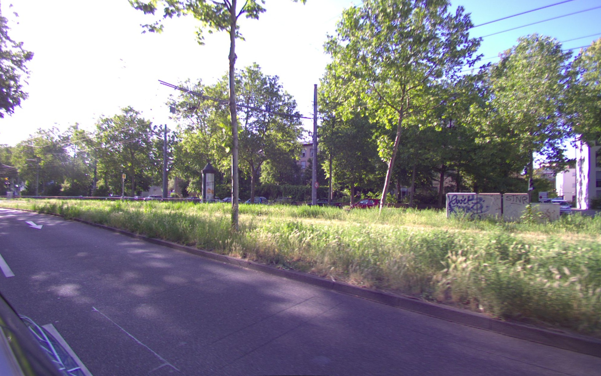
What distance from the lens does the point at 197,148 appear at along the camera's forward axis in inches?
1724

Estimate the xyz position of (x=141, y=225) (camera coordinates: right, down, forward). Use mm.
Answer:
(-4847, 1163, 9822)

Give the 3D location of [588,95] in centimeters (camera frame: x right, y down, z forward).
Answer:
(1662, -505, 1773)

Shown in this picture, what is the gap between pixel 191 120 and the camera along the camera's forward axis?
40810mm

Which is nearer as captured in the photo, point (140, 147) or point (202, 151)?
point (202, 151)

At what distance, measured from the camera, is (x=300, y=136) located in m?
36.5

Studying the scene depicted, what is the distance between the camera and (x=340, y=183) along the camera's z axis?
163ft

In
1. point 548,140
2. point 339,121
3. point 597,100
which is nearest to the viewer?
point 597,100

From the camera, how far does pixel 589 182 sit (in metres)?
46.3

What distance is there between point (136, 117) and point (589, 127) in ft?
193

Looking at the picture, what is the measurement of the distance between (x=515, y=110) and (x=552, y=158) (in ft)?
19.7

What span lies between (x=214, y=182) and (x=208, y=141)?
5379 millimetres

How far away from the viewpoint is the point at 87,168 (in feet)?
235

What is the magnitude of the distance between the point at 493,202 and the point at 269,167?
64.9 m

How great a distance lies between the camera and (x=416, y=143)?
23624 millimetres

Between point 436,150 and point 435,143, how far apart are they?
199cm

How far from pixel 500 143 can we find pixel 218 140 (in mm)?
29692

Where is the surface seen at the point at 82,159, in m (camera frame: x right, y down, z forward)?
(-51.03, -6.46, 74.61)

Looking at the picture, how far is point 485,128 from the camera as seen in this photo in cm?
2008

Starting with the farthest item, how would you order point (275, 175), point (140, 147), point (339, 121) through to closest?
point (275, 175), point (140, 147), point (339, 121)

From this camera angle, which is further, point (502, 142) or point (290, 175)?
point (290, 175)

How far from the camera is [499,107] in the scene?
19722 mm

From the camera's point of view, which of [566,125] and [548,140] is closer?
[566,125]
